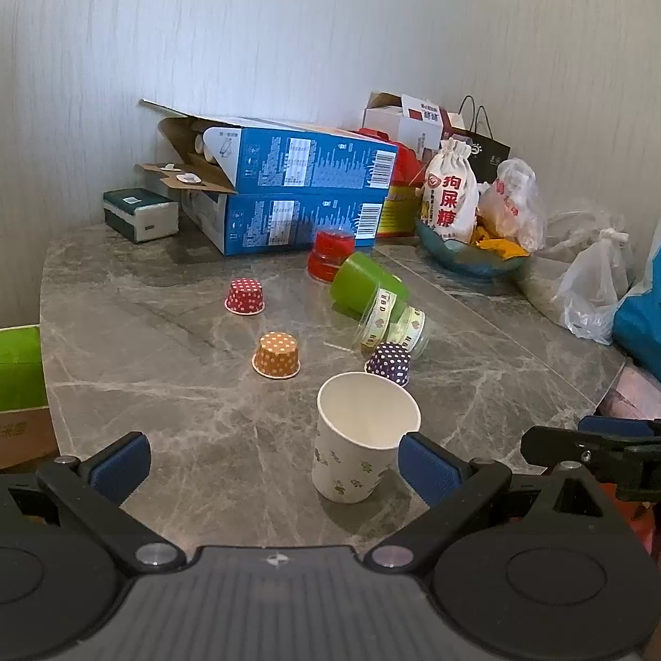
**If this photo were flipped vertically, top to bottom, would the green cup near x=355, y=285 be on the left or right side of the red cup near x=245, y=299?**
right

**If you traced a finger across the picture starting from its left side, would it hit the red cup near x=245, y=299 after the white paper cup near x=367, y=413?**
no

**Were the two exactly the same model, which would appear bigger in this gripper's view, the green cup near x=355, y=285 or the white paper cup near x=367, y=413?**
the white paper cup

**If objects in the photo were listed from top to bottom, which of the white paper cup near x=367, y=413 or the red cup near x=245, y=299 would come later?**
the white paper cup

